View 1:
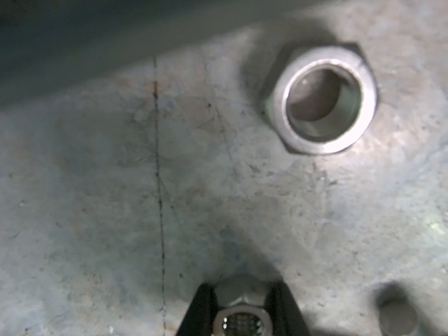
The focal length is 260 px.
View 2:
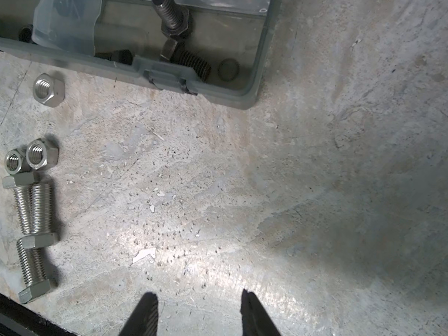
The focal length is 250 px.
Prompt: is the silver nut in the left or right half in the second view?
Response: left

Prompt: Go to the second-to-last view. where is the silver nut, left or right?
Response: right

